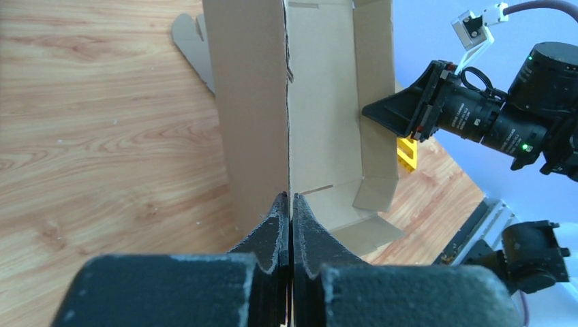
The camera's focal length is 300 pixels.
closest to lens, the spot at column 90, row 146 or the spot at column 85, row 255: the spot at column 85, row 255
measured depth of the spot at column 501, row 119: 12.8 inches
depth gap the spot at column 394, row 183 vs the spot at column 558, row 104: 5.2 inches
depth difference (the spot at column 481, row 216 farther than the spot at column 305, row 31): 11.4 inches
